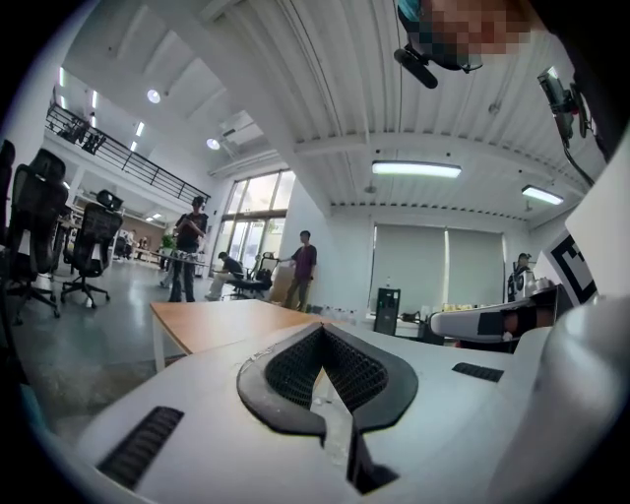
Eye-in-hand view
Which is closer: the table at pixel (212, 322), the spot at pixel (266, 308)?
The table at pixel (212, 322)
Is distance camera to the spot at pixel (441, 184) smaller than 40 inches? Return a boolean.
False
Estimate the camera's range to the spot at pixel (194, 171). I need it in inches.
Approx. 173.3 inches
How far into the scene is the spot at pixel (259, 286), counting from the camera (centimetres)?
Approx. 265.7 centimetres
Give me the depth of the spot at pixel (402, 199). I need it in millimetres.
Approx. 2803 millimetres
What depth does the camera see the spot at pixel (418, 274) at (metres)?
Approx. 2.862 metres
